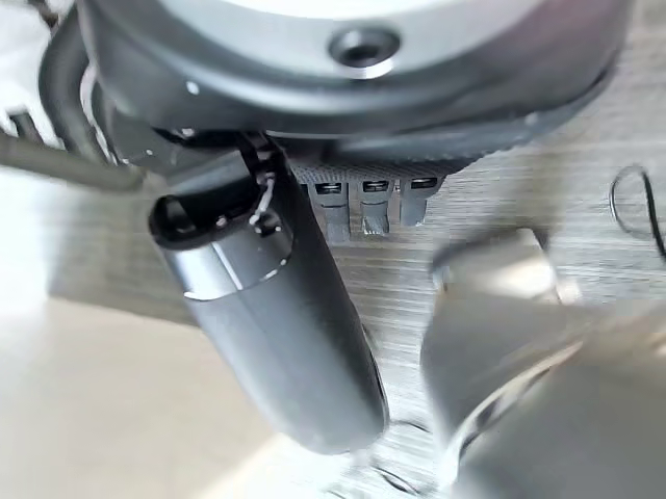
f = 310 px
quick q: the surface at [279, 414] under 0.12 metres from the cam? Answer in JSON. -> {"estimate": true}
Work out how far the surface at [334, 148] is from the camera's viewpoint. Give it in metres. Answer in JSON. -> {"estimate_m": 0.066}
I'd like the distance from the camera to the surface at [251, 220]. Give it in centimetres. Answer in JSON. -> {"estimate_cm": 6.2}
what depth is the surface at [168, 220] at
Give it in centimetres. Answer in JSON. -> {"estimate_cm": 6.5}
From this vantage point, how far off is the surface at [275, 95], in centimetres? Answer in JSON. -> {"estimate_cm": 5.0}
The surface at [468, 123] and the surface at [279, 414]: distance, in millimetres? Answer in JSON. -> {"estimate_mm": 86}
